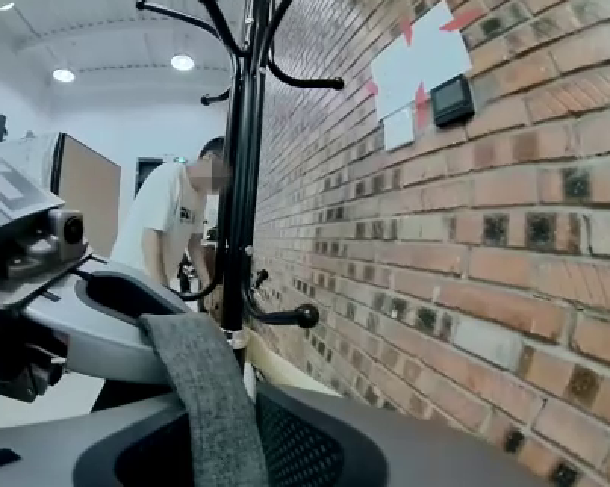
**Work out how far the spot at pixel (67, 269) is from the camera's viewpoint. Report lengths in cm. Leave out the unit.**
9.3

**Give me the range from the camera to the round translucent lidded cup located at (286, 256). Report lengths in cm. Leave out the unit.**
can't see any round translucent lidded cup

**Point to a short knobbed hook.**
(289, 319)

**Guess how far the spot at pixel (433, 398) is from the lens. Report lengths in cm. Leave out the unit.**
37.5

